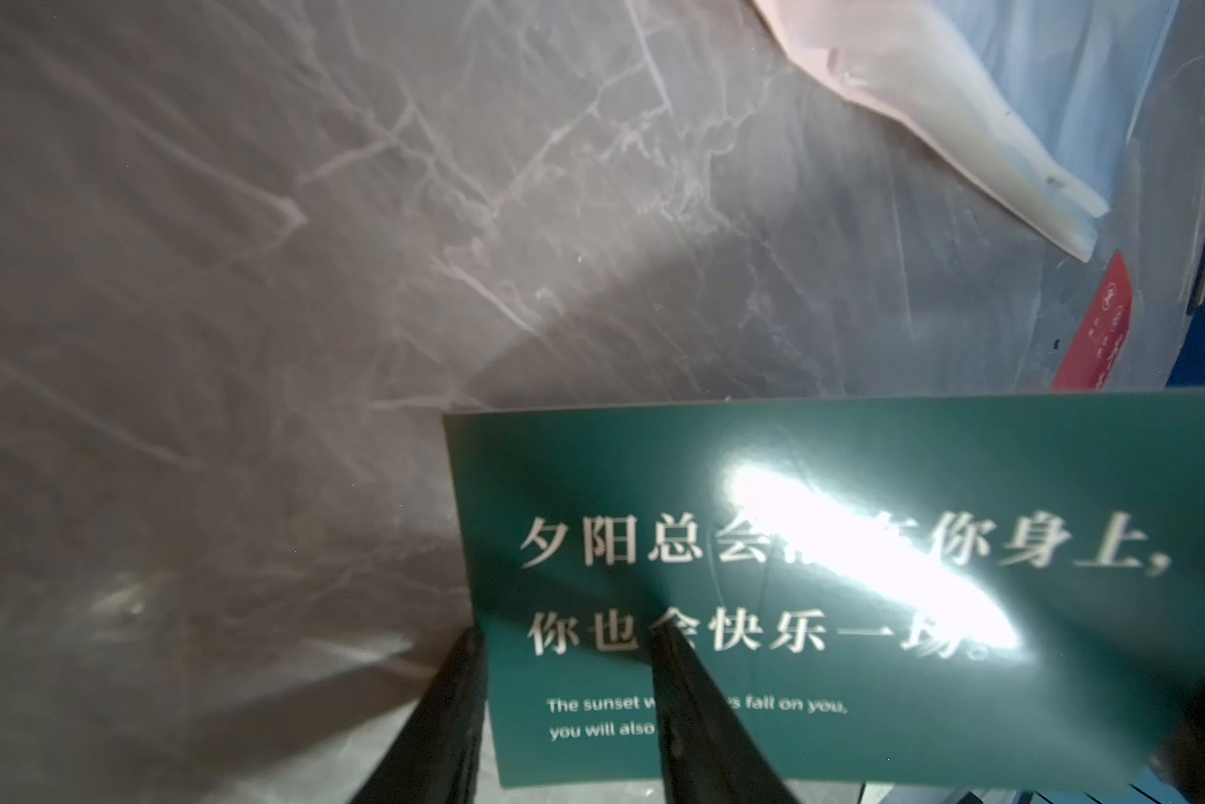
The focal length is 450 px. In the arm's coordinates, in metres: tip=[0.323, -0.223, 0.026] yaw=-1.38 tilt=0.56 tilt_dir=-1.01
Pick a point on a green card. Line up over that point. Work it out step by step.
Green card: at (938, 579)
Going straight down, the gripper lands at: (574, 649)
Offset right in the picture ≈ 0.059 m
Offset up in the picture ≈ 0.018 m
Picture right, in the arm's axes = (cos(yaw), sin(yaw)) = (cos(-1.38), sin(-1.38)) = (0.190, -0.982)
Picture up, in the arm's axes = (-sin(yaw), cos(yaw)) = (0.982, 0.190)
Move = offset right × picture right + offset up × picture up = 0.059 × (0.190, -0.982) + 0.018 × (0.982, 0.190) = (0.029, -0.055) m
New position = tip + move = (0.323, -0.223) + (0.029, -0.055) = (0.352, -0.278) m
Distance to move = √(0.029² + (-0.055)²) = 0.062 m
Lined up before the move (within 0.02 m)? 0.062 ≥ 0.02, so no
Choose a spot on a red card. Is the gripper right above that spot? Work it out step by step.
Red card: at (1103, 330)
Going straight down, the gripper lands at: (574, 649)
Offset right in the picture ≈ 0.366 m
Offset up in the picture ≈ 0.034 m
Picture right, in the arm's axes = (cos(yaw), sin(yaw)) = (cos(-1.38), sin(-1.38)) = (0.190, -0.982)
Picture up, in the arm's axes = (-sin(yaw), cos(yaw)) = (0.982, 0.190)
Move = offset right × picture right + offset up × picture up = 0.366 × (0.190, -0.982) + 0.034 × (0.982, 0.190) = (0.103, -0.353) m
New position = tip + move = (0.323, -0.223) + (0.103, -0.353) = (0.426, -0.576) m
Distance to move = √(0.103² + (-0.353)²) = 0.368 m
Lined up (within 0.02 m)? 0.368 ≥ 0.02, so no
